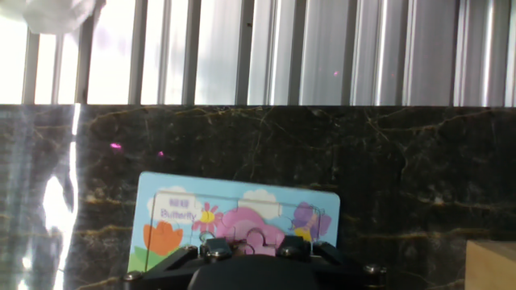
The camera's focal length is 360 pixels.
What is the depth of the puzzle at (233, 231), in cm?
26.3
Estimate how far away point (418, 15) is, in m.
0.276
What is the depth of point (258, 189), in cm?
26.8
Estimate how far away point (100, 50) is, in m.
0.275
